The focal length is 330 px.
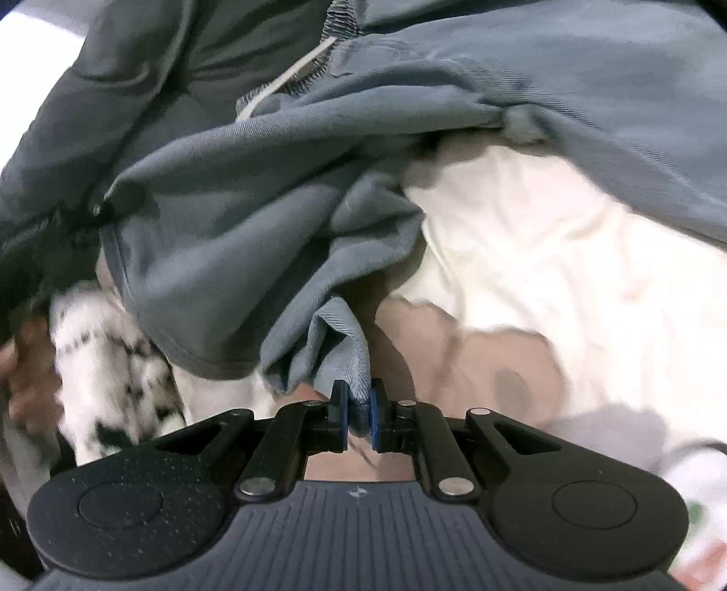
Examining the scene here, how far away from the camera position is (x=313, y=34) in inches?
11.49

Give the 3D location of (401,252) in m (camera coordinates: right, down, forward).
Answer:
(0.025, -0.033, 0.200)

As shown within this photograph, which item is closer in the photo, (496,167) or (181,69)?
(496,167)

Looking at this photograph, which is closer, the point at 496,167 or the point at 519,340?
the point at 519,340

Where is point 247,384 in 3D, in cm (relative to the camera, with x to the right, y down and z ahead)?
(-10.4, 7.1, 29.7)

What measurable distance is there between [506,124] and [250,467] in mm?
223

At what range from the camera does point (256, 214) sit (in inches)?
7.74

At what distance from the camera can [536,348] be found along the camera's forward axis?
0.476ft

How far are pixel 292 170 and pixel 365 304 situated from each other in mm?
99

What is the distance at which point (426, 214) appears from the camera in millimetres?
209

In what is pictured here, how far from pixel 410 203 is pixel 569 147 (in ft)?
0.352

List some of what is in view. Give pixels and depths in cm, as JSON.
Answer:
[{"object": "cream sheet", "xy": [545, 255], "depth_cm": 15.3}]

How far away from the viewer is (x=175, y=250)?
195 mm

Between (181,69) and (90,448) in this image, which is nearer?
(90,448)

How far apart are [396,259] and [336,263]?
3.6cm

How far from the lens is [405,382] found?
0.191m

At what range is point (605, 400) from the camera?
4.53 inches

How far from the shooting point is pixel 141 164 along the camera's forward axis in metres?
0.150
